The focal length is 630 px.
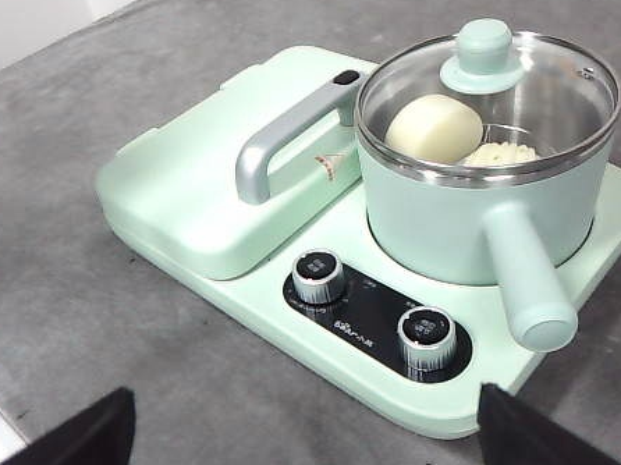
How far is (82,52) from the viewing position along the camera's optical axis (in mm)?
886

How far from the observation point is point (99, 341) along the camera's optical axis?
48.4cm

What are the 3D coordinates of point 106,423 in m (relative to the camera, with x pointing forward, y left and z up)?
(0.105, 0.035, -0.033)

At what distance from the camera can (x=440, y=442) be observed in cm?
38.2

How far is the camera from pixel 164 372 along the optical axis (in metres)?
0.452

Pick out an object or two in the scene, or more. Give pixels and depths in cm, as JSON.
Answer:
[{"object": "mint-green cooking appliance", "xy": [265, 306], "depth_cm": 41.2}, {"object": "table", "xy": [57, 202], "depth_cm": 63.0}]

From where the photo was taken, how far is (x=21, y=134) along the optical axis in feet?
2.435

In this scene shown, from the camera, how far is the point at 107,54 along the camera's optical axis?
2.851 feet

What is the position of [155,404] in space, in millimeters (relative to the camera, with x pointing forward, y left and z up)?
(434, 108, -120)

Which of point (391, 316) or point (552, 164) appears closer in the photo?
point (552, 164)

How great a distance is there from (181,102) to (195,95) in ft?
0.063

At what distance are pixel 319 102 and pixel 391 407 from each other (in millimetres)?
224

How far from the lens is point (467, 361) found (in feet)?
1.167

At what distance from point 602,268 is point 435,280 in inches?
4.10

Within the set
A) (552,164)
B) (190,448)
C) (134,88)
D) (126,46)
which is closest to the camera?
(552,164)

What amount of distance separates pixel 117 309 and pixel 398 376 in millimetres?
257

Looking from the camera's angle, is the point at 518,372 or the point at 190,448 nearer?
the point at 518,372

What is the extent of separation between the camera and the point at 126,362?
18.33 inches
